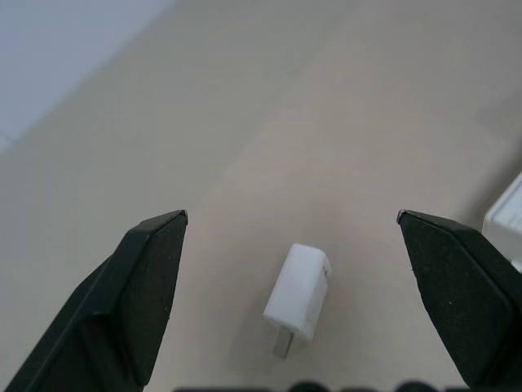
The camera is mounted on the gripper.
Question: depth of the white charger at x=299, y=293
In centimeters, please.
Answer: Close to 17.3 centimetres.

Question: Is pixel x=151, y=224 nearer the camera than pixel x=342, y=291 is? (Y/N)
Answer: Y.

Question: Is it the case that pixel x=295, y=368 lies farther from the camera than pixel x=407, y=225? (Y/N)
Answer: Y.

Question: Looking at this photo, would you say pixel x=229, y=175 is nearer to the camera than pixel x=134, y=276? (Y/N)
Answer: N.

